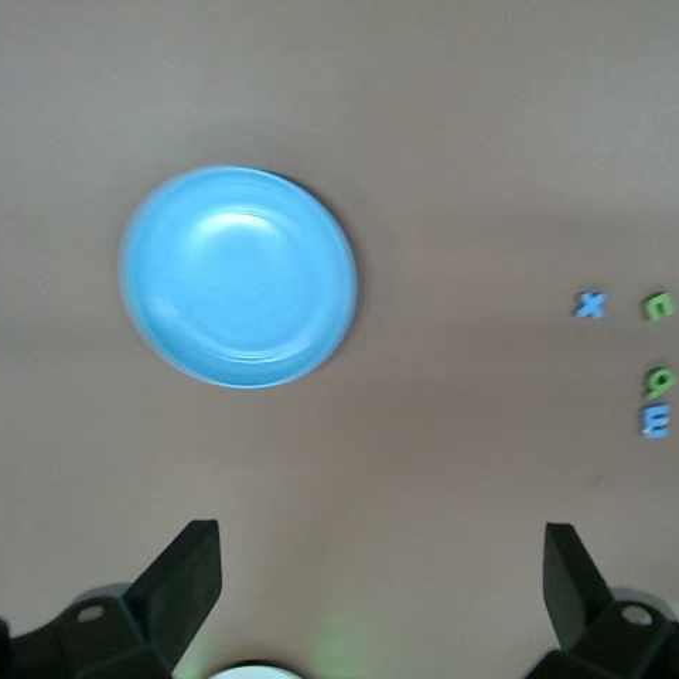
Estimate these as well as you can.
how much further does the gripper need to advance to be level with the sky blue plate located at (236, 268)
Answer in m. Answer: I'd say 0.346 meters.
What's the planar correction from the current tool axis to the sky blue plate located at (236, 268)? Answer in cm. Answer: You'd move 15.4 centimeters to the left and 10.3 centimeters up.
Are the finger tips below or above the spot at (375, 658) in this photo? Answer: The finger tips appear above the spot at (375, 658) in the photo.
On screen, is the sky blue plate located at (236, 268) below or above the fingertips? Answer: In the image, the sky blue plate located at (236, 268) is above the fingertips.
